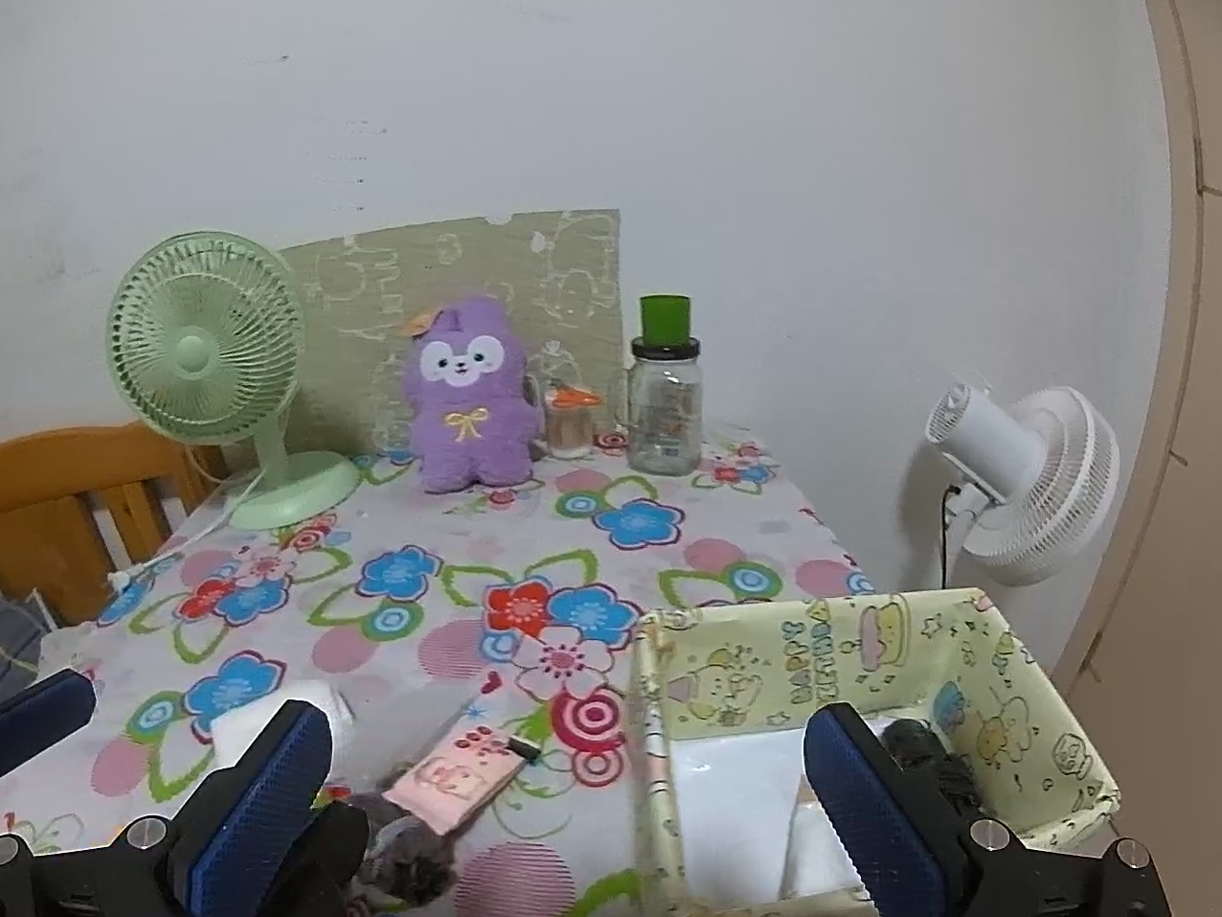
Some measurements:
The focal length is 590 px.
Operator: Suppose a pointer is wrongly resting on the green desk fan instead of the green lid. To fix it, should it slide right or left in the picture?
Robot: Right.
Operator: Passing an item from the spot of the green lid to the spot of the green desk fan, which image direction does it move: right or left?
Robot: Left.
